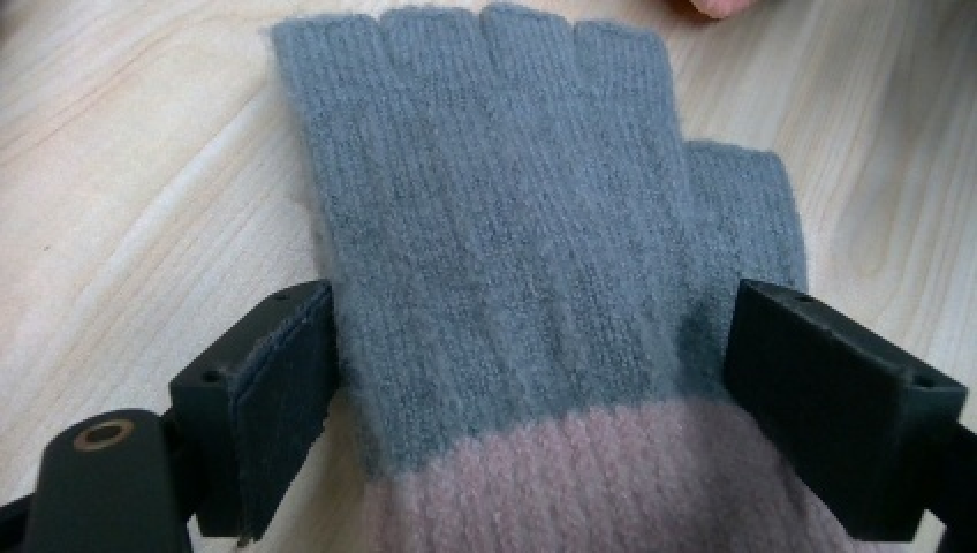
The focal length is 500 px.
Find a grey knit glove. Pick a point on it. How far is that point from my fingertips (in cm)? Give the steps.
Where the fingertips would meet: at (531, 310), depth ~ 11.4 cm
Grey knit glove: at (531, 220), depth ~ 9.2 cm
Forward = object depth - fingertip depth = 9.2 - 11.4 = -2.2 cm
Right of the fingertips ~ -0.2 cm
Down from the fingertips ~ -1.8 cm
Distance = sqrt(forward**2 + right**2 + down**2) = sqrt((-2.2)**2 + (-0.2)**2 + (-1.8)**2) = 2.8 cm
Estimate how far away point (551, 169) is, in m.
0.097
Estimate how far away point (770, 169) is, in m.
0.109
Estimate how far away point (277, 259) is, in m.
0.111
